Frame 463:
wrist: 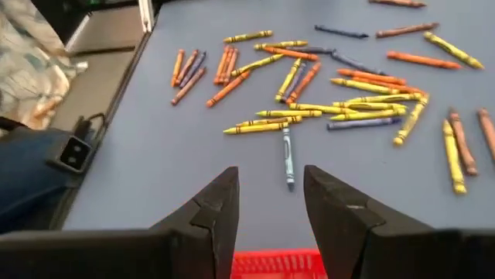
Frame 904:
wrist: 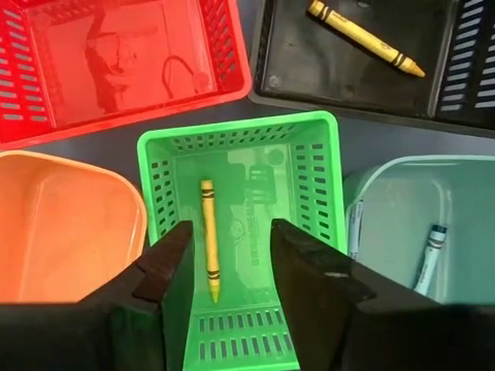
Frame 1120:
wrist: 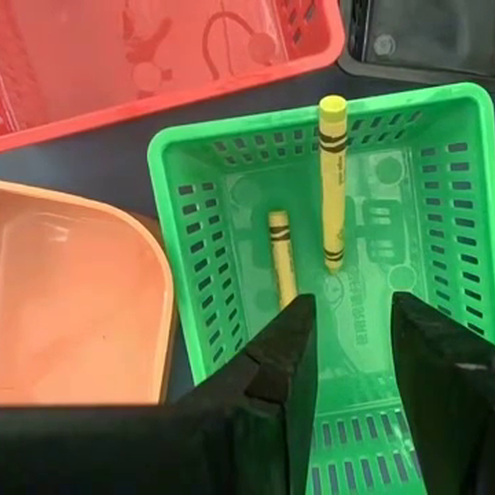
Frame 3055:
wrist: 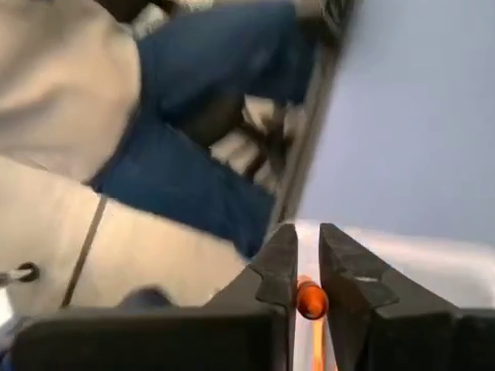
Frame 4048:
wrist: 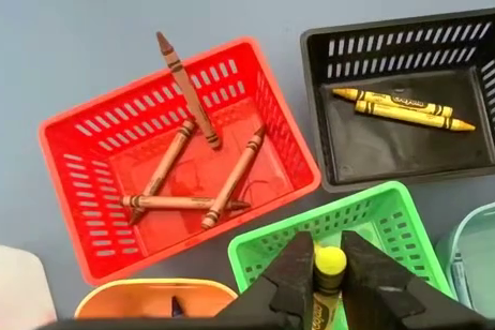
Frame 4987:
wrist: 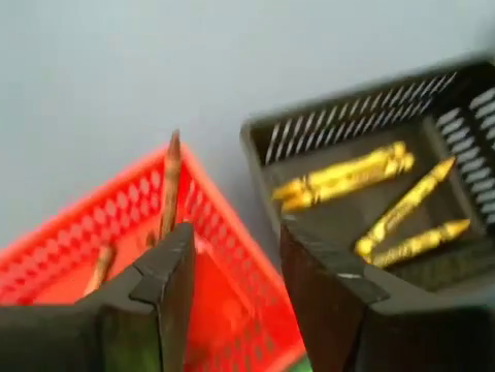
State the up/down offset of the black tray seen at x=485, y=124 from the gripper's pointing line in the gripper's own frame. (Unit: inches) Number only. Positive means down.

-0.8

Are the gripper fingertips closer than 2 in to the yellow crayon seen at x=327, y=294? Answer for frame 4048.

yes

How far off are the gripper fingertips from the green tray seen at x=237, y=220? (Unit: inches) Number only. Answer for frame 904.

5.5

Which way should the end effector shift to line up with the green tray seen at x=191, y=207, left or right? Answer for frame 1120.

left

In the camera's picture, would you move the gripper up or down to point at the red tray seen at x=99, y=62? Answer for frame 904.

up

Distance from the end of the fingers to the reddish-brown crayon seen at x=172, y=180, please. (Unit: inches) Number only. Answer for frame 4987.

2.6

